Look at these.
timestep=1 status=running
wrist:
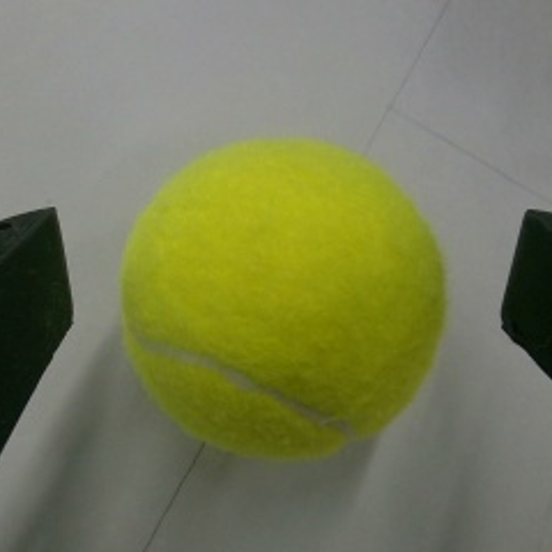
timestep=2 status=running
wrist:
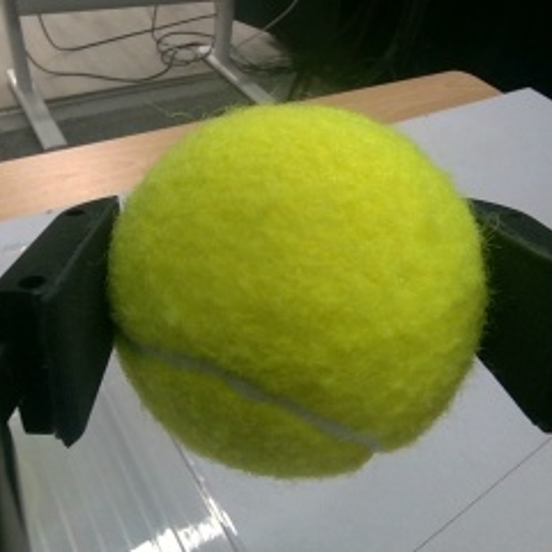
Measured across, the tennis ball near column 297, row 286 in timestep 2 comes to 0.07 meters.
